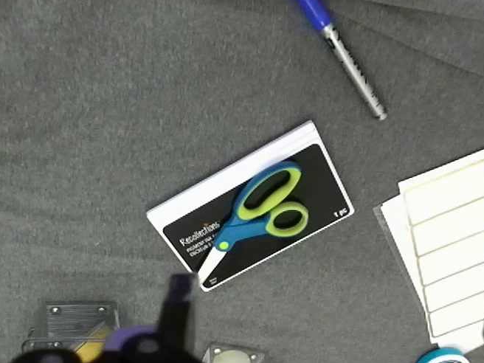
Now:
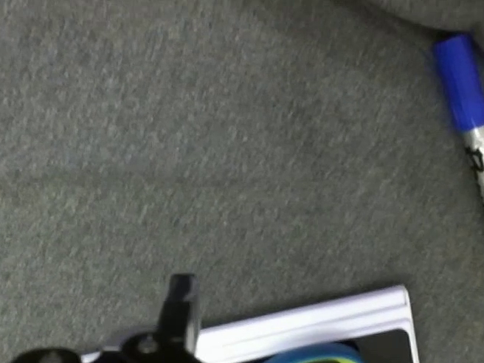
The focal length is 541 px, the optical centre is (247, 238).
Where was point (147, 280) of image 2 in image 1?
[174, 159]
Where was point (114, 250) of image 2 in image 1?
[152, 148]
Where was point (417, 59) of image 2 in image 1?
out of view
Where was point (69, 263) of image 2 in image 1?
[129, 162]
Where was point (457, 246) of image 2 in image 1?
[335, 89]
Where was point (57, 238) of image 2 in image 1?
[119, 152]
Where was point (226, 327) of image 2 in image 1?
[224, 171]
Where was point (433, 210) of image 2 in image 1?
[316, 74]
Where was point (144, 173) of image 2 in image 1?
[155, 102]
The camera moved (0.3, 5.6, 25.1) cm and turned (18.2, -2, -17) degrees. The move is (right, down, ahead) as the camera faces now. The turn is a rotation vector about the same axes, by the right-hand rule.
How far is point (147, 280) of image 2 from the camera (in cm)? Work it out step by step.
In image 1: (174, 159)
Lens distortion: small
With the camera's turn undone = (174, 159) rotated by (-18.2, 2, 17) degrees = (194, 315)
Disparity in x = 194 - 147 = 47 px
Pixels from centre = 194 - 247 = -53 px
Depth = (focal length * move right - pixels from centre * move ahead) / disparity = (541 * 0.3 - (-53) * 25.1) / 47 = (162.3 - (-1330.3)) / 47 = 1492.6 / 47 = 31.8 cm
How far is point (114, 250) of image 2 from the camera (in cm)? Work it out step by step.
In image 1: (152, 148)
Lens distortion: small
With the camera's turn undone = (152, 148) rotated by (-18.2, 2, 17) degrees = (177, 298)
Disparity in x = 177 - 114 = 63 px
Pixels from centre = 177 - 247 = -70 px
Depth = (focal length * move right - pixels from centre * move ahead) / disparity = (541 * 0.3 - (-70) * 25.1) / 63 = (162.3 - (-1757)) / 63 = 1919.3 / 63 = 30.5 cm
